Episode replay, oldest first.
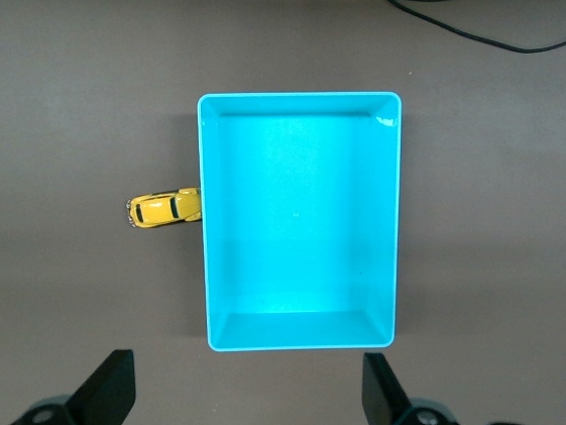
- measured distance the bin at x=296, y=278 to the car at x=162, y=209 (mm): 215
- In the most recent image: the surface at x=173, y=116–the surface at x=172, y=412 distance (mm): 454
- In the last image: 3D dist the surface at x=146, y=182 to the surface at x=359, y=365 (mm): 425
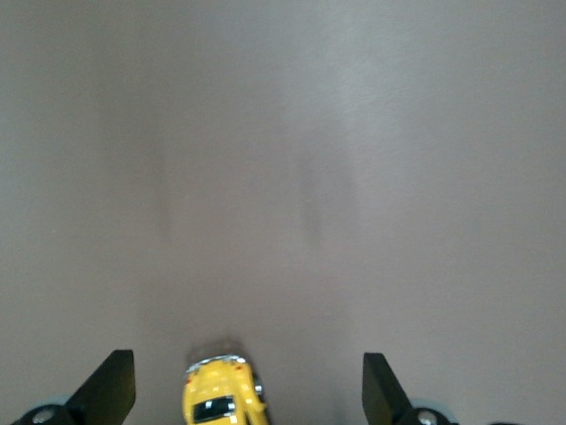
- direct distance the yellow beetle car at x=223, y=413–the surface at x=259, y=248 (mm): 95
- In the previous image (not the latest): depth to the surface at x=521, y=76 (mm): 553
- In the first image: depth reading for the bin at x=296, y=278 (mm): 578
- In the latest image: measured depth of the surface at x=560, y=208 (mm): 223
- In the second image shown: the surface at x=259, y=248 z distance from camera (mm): 241
